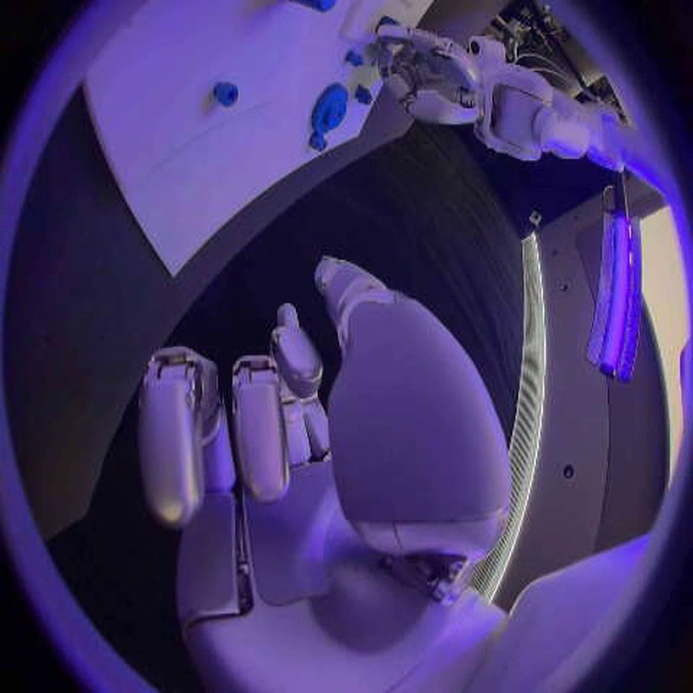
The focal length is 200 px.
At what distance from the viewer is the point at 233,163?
5.51 inches

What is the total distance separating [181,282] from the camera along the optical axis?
0.622 feet

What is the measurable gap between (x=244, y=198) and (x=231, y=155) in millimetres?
67

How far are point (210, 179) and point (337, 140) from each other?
0.808 feet

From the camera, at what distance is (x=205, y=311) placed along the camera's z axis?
0.252 m

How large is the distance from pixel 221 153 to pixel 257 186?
8.5cm

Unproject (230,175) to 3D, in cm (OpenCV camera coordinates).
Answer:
(-11.1, -13.8, 14.7)

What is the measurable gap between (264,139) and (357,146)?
335 millimetres

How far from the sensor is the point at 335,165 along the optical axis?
368mm

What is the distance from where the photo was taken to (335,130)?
0.240 meters

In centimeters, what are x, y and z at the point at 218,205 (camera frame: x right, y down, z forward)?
(-13.1, -12.2, 16.4)

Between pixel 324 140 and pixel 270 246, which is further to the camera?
pixel 270 246

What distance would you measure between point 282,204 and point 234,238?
10.9cm

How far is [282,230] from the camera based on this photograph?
12.79 inches

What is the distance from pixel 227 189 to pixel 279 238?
0.166 meters

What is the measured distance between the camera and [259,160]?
16.8cm

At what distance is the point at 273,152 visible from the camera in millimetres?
176

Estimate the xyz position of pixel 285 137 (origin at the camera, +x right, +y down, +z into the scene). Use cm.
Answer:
(-6.5, -19.6, 17.2)

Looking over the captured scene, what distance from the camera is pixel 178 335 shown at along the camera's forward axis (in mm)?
228
